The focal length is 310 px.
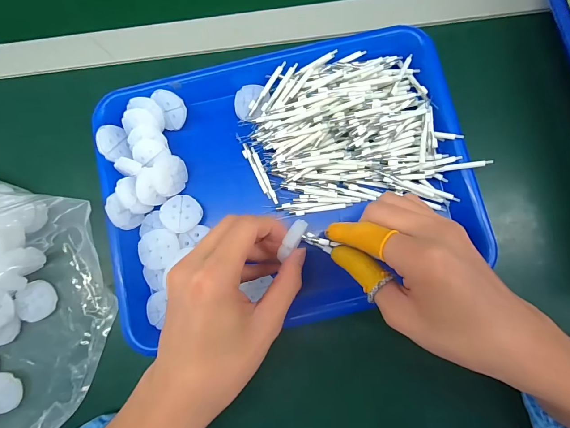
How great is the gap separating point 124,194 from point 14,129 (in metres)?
0.193

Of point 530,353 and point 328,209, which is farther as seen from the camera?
point 328,209

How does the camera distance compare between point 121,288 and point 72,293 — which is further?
point 72,293

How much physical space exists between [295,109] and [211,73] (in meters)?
0.090

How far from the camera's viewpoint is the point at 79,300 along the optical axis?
1.006 feet

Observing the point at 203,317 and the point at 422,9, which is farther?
the point at 422,9

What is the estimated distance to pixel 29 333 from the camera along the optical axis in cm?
30.7

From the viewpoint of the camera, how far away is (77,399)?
11.56 inches

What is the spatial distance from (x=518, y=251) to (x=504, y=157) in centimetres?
9.2

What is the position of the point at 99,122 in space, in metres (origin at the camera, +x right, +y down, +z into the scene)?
(-0.171, -0.084, 0.293)

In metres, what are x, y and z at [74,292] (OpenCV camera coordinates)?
(-0.203, 0.076, 0.307)

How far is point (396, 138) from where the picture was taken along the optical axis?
278 mm

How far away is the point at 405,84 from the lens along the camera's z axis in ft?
1.011

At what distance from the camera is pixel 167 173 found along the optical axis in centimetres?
28.4

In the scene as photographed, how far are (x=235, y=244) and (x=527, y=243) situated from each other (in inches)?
11.07

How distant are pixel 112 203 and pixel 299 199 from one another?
0.539ft

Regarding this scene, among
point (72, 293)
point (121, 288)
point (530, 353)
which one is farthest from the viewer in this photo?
point (72, 293)

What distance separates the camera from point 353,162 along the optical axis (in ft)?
0.941

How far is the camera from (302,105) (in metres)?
0.287

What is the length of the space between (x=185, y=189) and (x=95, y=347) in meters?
0.168

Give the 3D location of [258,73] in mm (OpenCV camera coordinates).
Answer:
(-25, -135, 302)

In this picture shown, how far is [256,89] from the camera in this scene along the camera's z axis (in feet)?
1.019

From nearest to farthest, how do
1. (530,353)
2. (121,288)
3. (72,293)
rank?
(530,353), (121,288), (72,293)
